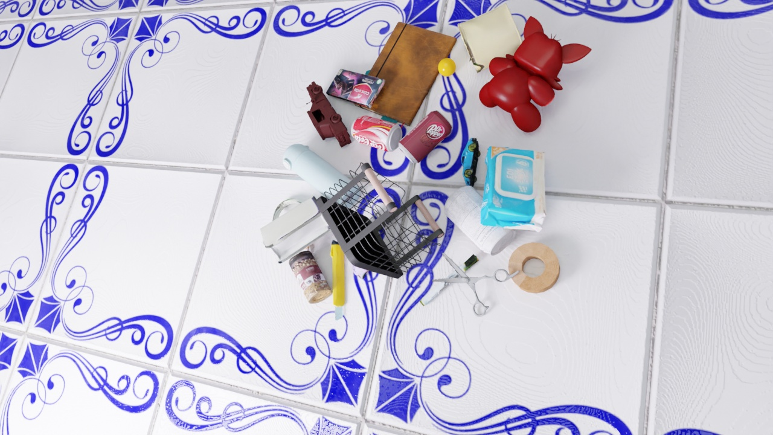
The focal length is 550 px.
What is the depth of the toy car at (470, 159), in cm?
115.6
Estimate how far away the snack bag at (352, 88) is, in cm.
131.8
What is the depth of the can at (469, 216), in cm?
109.5
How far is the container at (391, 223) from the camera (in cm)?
108.5
